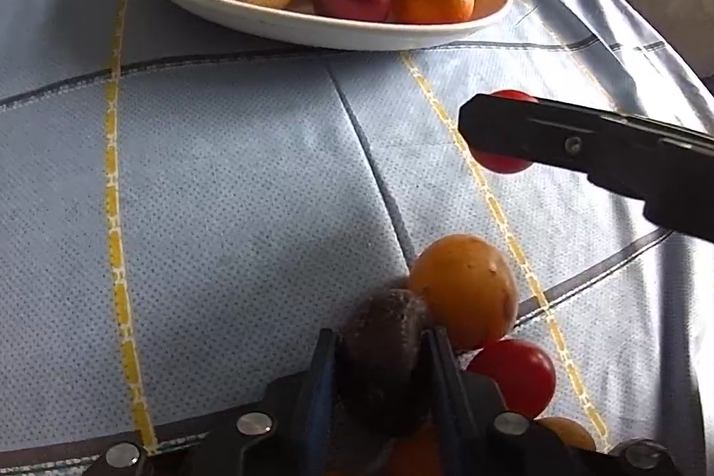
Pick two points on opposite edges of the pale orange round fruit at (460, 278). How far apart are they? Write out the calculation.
Actual span ≈ 4.0 cm
Endpoints: (433, 242), (503, 336)
Span in pixels = √((503 − 433)² + (336 − 242)²) = 117 px
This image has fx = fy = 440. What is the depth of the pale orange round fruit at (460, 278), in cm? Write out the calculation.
Depth = focal length × actual span ÷ span in pixels = 440 × 4.0 ÷ 117 = 15.0 cm
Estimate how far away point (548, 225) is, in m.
0.199
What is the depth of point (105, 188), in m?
0.145
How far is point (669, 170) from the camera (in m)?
0.079
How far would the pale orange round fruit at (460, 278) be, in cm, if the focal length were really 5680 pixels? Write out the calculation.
Depth = focal length × actual span ÷ span in pixels = 5680 × 4.0 ÷ 117 = 194.2 cm
